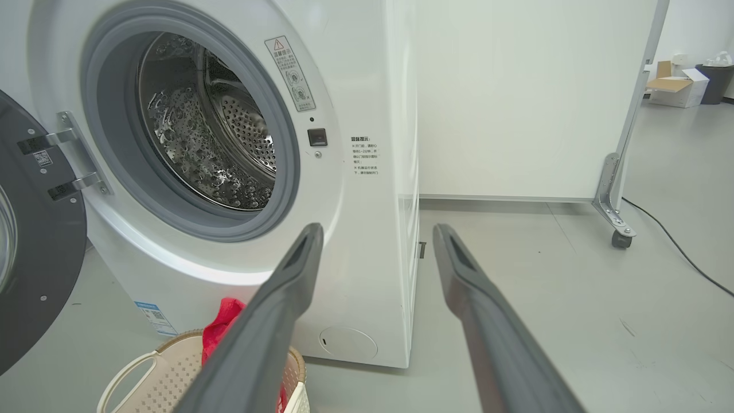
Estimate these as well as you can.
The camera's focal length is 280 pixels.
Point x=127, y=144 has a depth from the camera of 44.8 cm.
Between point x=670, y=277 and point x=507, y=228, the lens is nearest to point x=670, y=277.
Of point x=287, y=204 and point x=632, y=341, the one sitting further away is point x=632, y=341.
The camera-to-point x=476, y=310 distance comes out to 7.5 cm.
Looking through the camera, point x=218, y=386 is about 5.4 cm away.
